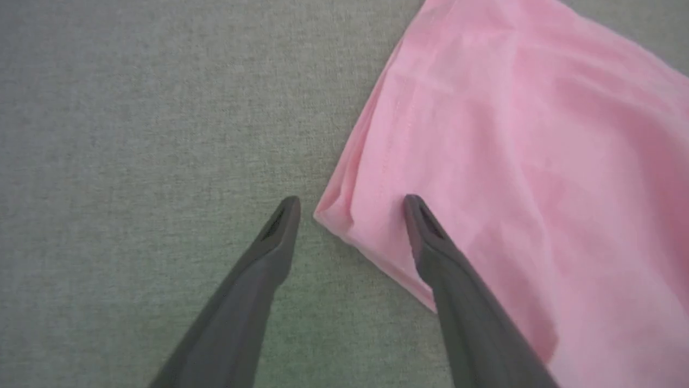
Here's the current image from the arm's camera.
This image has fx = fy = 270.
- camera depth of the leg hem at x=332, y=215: 11.3 centimetres
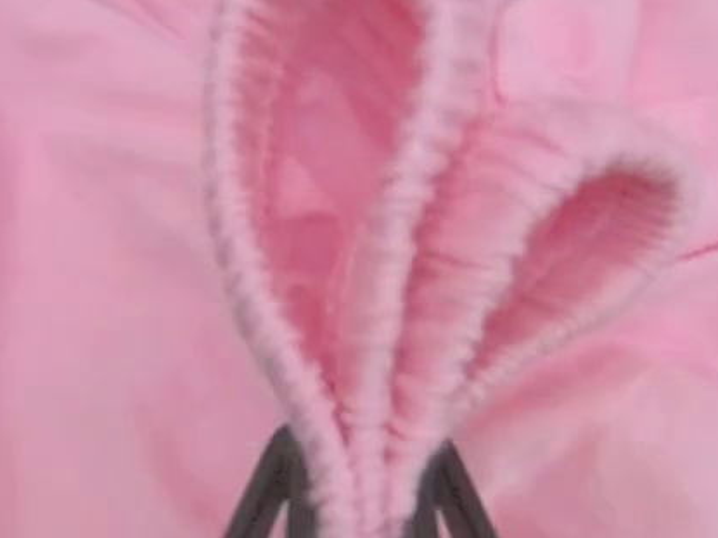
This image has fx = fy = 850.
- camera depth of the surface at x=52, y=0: 18.8 centimetres
